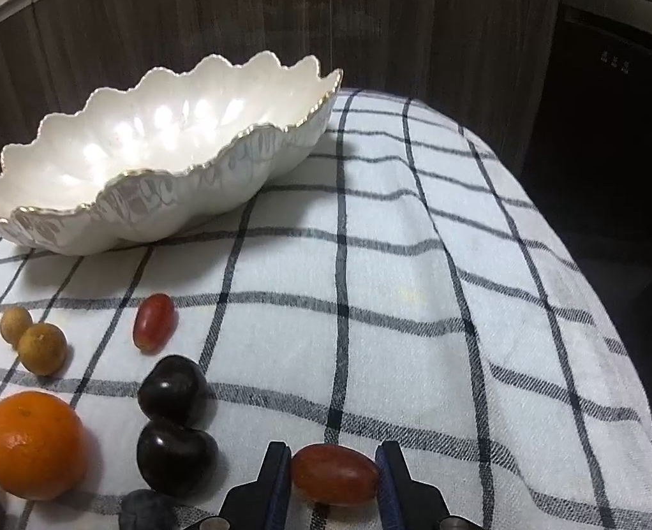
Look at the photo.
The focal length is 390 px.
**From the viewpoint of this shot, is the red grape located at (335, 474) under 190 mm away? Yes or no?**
yes

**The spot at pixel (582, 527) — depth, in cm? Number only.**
8.8

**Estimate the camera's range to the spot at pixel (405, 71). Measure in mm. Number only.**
671

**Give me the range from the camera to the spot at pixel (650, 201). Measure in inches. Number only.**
15.9

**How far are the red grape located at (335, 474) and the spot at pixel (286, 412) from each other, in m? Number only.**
0.043

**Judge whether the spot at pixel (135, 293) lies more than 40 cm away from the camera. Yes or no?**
no

